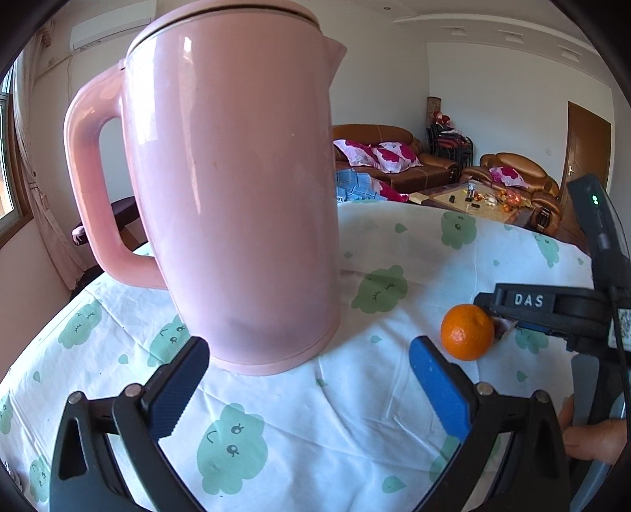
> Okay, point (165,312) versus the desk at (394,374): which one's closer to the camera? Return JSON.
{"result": "desk at (394,374)"}
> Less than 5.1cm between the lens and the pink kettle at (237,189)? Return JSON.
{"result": false}
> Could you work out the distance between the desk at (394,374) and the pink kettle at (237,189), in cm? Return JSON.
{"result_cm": 15.4}
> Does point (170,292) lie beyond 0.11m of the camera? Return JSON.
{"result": true}
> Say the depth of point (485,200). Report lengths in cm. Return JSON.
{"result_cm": 140.6}
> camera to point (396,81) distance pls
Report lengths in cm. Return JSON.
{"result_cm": 260.6}
